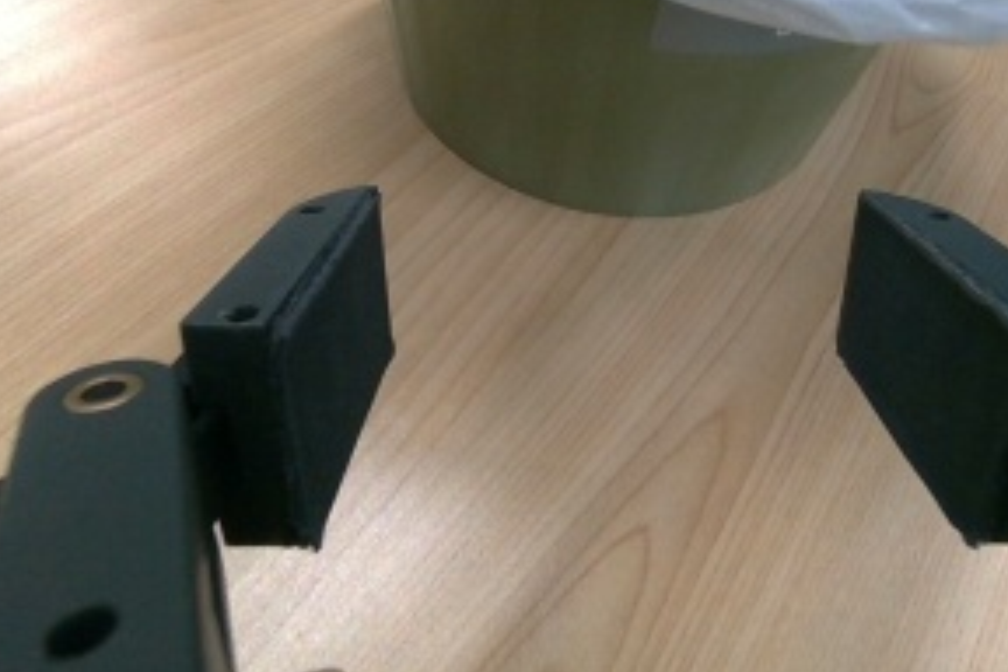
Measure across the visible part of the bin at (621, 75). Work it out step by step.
Real size ≈ 13.3 cm
Edge pixels: (388, 9), (800, 156)
Apparent size = sqrt((800 - 388)^2 + (156 - 9)^2) = 437 px
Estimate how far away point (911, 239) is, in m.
0.09
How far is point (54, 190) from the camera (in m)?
0.23
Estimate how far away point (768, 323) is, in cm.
22.4
